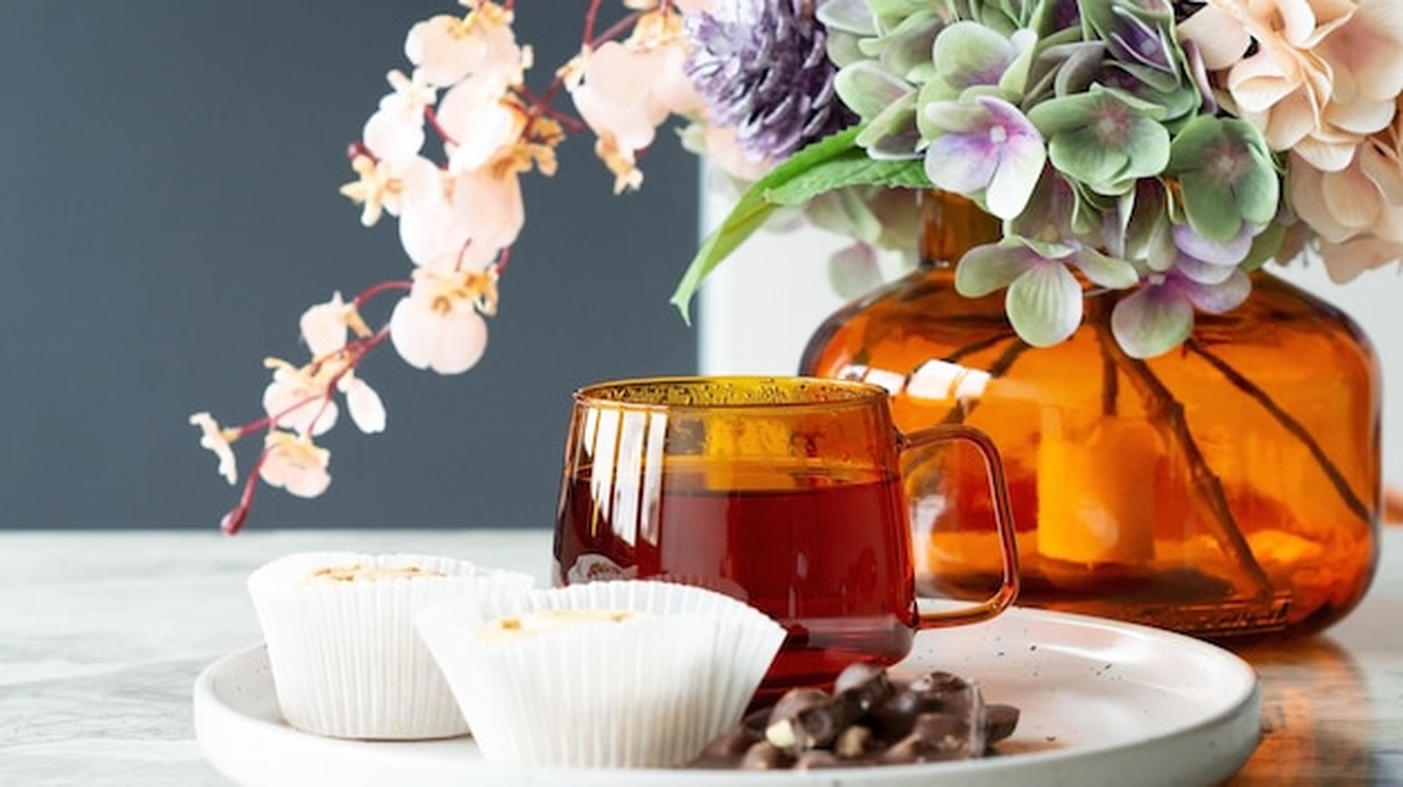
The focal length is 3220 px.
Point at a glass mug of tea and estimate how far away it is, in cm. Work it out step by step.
Location: (765, 507)
Edge pixels: (568, 449), (1016, 584)
Apparent size = √((1016 - 568)² + (584 - 449)²) = 468 px
Actual size ≈ 11.8 cm
Depth = focal length · actual size / apparent size = 3220 · 11.8 / 468 = 81.2 cm
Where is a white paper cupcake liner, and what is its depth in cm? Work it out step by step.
Location: (601, 671)
Edge pixels: (449, 680), (767, 667)
Apparent size = √((767 - 449)² + (680 - 667)²) = 318 px
Actual size ≈ 7.3 cm
Depth = focal length · actual size / apparent size = 3220 · 7.3 / 318 = 73.9 cm
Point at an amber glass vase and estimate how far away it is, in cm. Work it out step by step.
Location: (1137, 449)
Edge pixels: (810, 341), (1374, 530)
Apparent size = √((1374 - 810)² + (530 - 341)²) = 595 px
Actual size ≈ 17.5 cm
Depth = focal length · actual size / apparent size = 3220 · 17.5 / 595 = 94.7 cm
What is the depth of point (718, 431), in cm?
81.0
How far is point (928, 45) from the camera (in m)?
0.93
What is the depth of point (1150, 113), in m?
0.89
